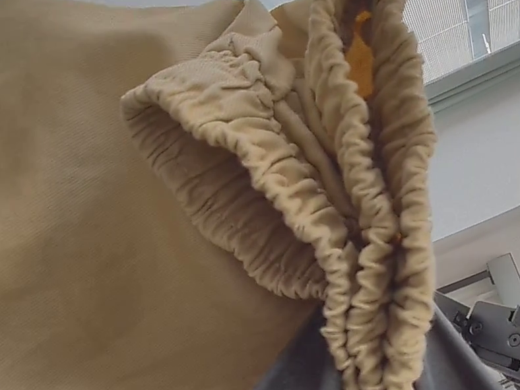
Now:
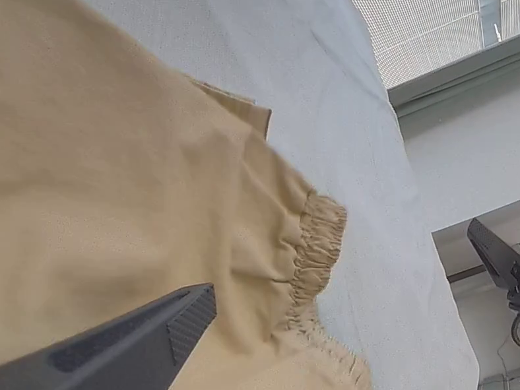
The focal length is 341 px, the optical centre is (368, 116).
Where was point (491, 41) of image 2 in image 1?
[481, 52]
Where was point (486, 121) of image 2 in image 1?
[475, 131]
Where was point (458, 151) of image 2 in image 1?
[448, 161]
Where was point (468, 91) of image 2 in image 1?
[457, 102]
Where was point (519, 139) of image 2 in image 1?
[508, 148]
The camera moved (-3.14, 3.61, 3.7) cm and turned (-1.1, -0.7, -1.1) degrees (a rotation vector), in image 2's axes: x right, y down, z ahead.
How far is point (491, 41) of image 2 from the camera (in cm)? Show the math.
Same point in image 1: (481, 52)
Lens distortion: too large to triangulate
Estimated depth ~ 201.7 cm
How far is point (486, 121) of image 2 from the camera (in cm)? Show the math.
Same point in image 1: (475, 131)
Lens distortion: small
Corrected for the turn = (475, 131) rotated by (1.1, 0.7, 1.1) degrees = (479, 127)
Disparity in x = 479 - 486 = -7 px, too small to triangulate
Estimated depth ~ 197.7 cm
